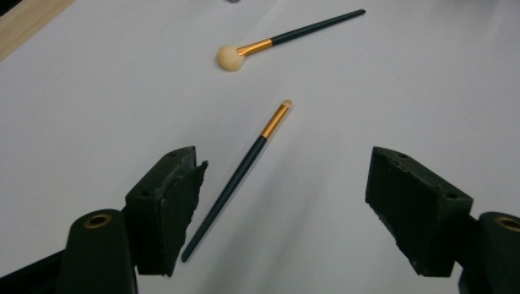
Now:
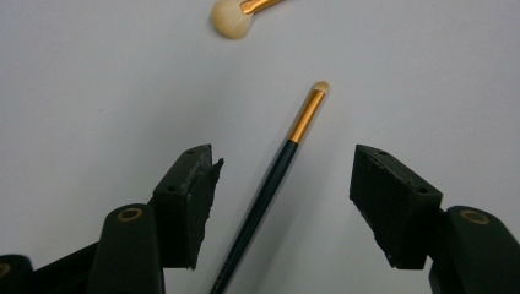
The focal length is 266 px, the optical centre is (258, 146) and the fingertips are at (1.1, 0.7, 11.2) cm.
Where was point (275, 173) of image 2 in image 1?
[242, 166]
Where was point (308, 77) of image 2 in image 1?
[279, 97]
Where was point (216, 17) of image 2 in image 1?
[220, 57]
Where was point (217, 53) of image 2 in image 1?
[217, 80]
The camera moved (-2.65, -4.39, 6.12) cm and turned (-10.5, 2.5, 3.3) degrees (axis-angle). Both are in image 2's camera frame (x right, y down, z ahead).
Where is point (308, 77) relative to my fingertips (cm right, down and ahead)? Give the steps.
Same point in image 1: (279, 97)
Lens distortion: small
With the camera's turn undone = (279, 97) rotated by (10.5, -2.5, -3.3) degrees = (264, 44)
Disparity in x = 264 − 308 = -44 px
Pixels from centre = 264 − 258 = 6 px
Depth = (focal length × move right − pixels from centre × move ahead) ÷ disparity = (266 × (-2.65) − 6 × 6.12) ÷ (-44) = (-704.9 − 36.72) ÷ (-44) = -741.62 ÷ (-44) = 16.9 cm
Right of the camera = (x − centre x) × depth ÷ focal length = (308 − 258) × 16.9 ÷ 266 = 3.2 cm
Down from the camera = (y − centre y) × depth ÷ focal length = (77 − 146) × 16.9 ÷ 266 = -4.4 cm
From the fingertips = (right, down, depth) − fingertips = (3.2, -4.4, 16.9) − (1.1, 0.7, 11.2) = (2.1, -5.1, 5.7) cm
Between the fingers? no
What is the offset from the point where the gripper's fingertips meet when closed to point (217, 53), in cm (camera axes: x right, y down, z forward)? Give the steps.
Same point in image 1: (217, 80)
Lens distortion: small
With the camera's turn undone = (217, 80) rotated by (10.5, -2.5, -3.3) degrees = (196, 27)
Disparity in y = 27 − 53 = -26 px
Pixels from centre = 27 − 146 = -119 px
Depth = (focal length × move down − pixels from centre × move ahead) ÷ disparity = (266 × (-4.39) − (-119) × 6.12) ÷ (-26) = (-1167.74 − (-728.28)) ÷ (-26) = -439.46 ÷ (-26) = 16.9 cm
Right of the camera = (x − centre x) × depth ÷ focal length = (217 − 258) × 16.9 ÷ 266 = -2.6 cm
Down from the camera = (y − centre y) × depth ÷ focal length = (53 − 146) × 16.9 ÷ 266 = -5.9 cm
From the fingertips = (right, down, depth) − fingertips = (-2.6, -5.9, 16.9) − (1.1, 0.7, 11.2) = (-3.7, -6.6, 5.7) cm
Between the fingers? no
